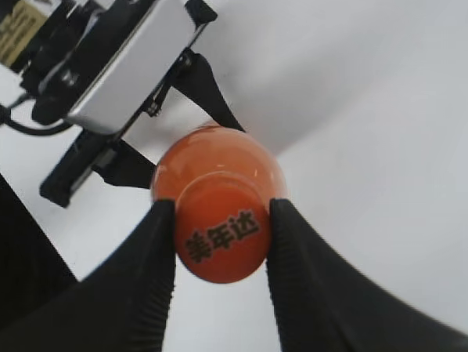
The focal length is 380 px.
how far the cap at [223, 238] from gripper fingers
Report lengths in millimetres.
The cap at [223, 238] is 10 millimetres away.

